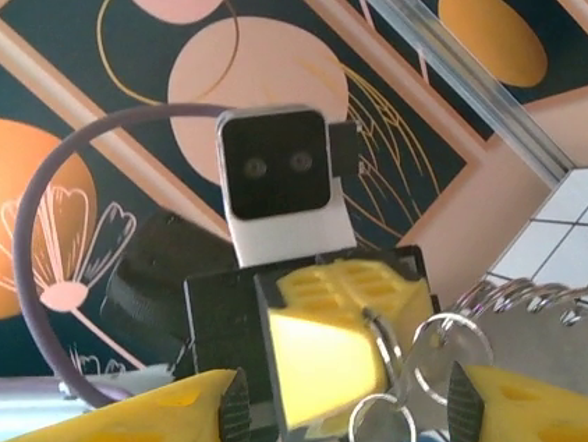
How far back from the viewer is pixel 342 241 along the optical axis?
229 mm

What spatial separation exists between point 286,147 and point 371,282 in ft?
0.216

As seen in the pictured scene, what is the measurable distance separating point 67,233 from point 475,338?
69.0 cm

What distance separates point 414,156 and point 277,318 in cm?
68.2

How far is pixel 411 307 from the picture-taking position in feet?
0.514

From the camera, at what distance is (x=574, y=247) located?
629 millimetres

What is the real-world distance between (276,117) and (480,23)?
0.591m

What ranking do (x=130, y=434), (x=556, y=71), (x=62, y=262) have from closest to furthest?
(x=130, y=434) < (x=556, y=71) < (x=62, y=262)

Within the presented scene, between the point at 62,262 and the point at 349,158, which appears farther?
the point at 62,262

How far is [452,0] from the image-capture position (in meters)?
0.703

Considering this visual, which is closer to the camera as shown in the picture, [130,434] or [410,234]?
[130,434]

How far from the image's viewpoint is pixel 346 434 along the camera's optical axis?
163mm

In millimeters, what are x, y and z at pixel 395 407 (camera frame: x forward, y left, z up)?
(139, -26, -47)

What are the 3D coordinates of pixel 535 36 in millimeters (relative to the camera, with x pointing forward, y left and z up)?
(632, -292, 222)

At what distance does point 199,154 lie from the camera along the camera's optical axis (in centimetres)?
76.6

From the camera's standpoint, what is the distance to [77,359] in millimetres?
756

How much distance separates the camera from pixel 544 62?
660 millimetres

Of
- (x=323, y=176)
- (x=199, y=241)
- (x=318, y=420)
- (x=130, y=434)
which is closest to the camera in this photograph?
(x=130, y=434)

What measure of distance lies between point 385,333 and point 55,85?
71.1cm

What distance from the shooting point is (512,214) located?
82.4 centimetres

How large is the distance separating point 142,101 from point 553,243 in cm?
57.0

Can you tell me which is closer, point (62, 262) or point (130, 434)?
point (130, 434)

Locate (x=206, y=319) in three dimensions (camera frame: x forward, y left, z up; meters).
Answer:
(0.209, 0.032, -0.036)
